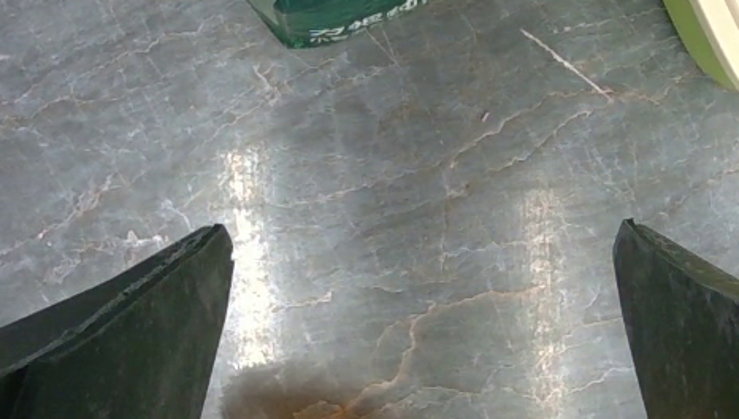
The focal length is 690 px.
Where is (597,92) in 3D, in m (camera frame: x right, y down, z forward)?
(0.135, -0.069, 0.391)

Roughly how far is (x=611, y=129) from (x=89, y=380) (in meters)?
0.358

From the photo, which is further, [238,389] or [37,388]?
[238,389]

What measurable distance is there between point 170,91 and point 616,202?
0.262 metres

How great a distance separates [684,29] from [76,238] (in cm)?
35.5

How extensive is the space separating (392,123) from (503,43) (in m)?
0.079

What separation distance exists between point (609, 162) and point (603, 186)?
1.5cm

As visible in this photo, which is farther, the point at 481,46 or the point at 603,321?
the point at 603,321

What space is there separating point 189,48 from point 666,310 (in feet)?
1.034

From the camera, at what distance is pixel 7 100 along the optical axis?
371 millimetres

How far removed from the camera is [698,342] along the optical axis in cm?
10.2

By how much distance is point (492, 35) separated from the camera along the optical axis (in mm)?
383

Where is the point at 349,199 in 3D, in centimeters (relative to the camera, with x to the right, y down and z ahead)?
(-1.0, -0.6, 38.9)

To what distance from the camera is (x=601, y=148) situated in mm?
395

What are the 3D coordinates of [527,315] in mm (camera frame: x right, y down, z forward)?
(94, 62, 404)

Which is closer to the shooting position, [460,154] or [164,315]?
[164,315]

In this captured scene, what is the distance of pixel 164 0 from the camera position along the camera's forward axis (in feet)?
1.212

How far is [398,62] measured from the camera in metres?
0.381

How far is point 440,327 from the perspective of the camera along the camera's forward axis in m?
0.401

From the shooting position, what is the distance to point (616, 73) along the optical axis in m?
0.390

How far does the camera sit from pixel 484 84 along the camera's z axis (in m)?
0.386

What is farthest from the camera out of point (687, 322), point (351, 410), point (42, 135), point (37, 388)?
point (351, 410)

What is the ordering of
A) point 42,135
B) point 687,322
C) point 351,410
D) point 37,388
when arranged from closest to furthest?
point 37,388 < point 687,322 < point 42,135 < point 351,410
